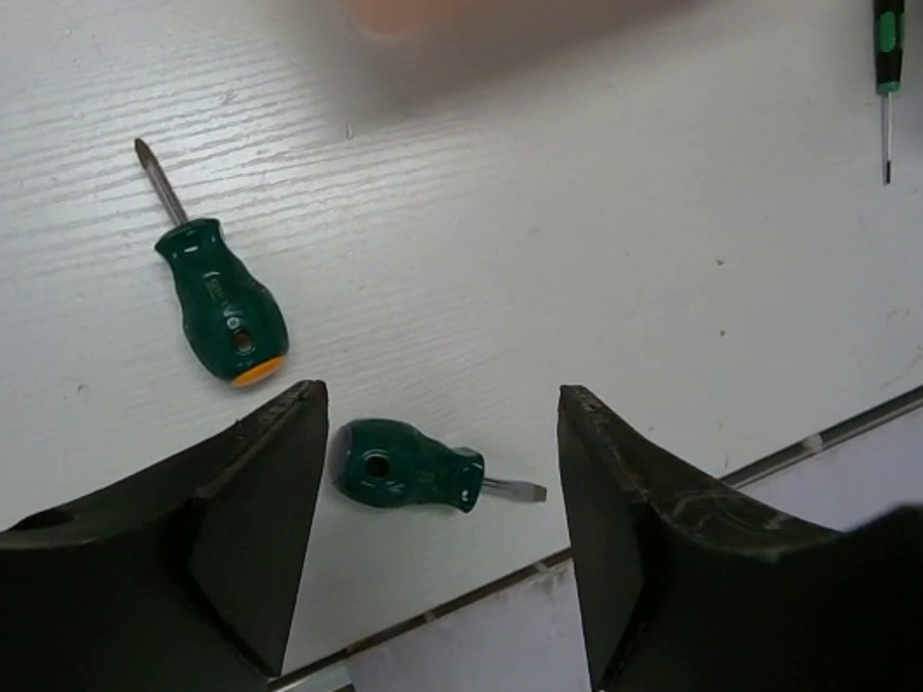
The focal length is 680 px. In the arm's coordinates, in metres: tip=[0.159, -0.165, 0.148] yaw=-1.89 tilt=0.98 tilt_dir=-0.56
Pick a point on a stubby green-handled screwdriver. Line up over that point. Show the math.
Stubby green-handled screwdriver: pixel (405, 469)
Going straight down, the gripper lands at: (339, 379)
Error right in the image ≈ 0.020 m
Error up in the image ≈ -0.032 m
Image right, in the arm's axes = (cos(yaw), sin(yaw)) = (cos(-1.89), sin(-1.89)) = (-0.314, -0.949)
Image up, in the arm's axes = (-sin(yaw), cos(yaw)) = (0.949, -0.314)
Move = error right · image right + error up · image up = 0.020 · (-0.314, -0.949) + (-0.032) · (0.949, -0.314) = (-0.037, -0.009) m
Goal = tip + move = (0.159, -0.165) + (-0.037, -0.009) = (0.122, -0.174) m
Distance to move = √((-0.037)² + (-0.009)²) = 0.038 m
Lined up to begin with (within 0.02 m)? 0.038 ≥ 0.02, so no
